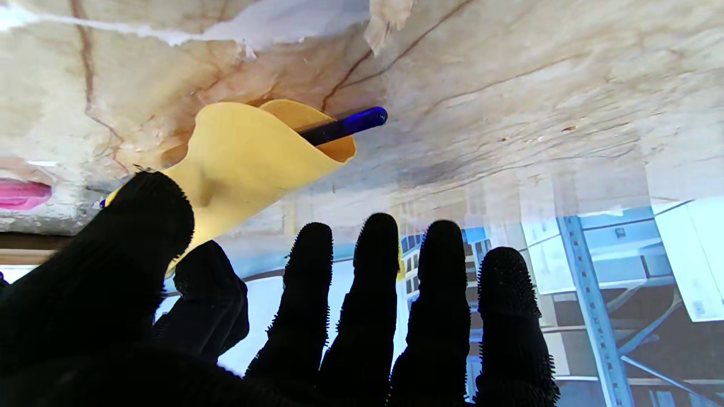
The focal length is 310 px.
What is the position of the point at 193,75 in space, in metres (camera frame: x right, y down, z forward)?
(-0.045, -0.039, 0.087)

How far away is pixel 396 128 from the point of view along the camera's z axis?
0.123 meters

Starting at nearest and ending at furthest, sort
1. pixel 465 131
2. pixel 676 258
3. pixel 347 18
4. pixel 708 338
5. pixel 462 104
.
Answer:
pixel 347 18, pixel 462 104, pixel 465 131, pixel 708 338, pixel 676 258

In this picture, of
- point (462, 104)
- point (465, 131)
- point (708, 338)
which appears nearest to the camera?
point (462, 104)

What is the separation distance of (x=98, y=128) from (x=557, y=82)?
0.158 meters

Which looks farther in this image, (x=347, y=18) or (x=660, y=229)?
(x=660, y=229)

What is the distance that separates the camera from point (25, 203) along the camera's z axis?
0.173 meters

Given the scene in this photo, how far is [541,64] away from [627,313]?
1.111 ft

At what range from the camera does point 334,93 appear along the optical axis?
9.9 centimetres

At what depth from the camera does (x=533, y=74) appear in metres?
0.094

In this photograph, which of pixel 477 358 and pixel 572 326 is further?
pixel 477 358

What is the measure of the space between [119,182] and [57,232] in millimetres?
202

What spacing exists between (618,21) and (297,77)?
83mm

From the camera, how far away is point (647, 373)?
28.5cm

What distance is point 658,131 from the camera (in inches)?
5.44

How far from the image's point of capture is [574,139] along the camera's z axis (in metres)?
0.142

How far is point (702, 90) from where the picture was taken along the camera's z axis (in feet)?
0.346

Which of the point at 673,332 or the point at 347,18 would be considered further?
the point at 673,332

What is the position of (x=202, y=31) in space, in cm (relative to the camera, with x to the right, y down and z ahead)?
(-3.5, -4.3, 7.2)

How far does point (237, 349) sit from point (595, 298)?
1.920 feet

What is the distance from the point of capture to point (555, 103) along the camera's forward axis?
0.363ft

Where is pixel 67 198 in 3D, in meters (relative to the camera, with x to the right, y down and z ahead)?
(-0.179, -0.010, 0.191)

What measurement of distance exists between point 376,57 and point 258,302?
1.930 ft
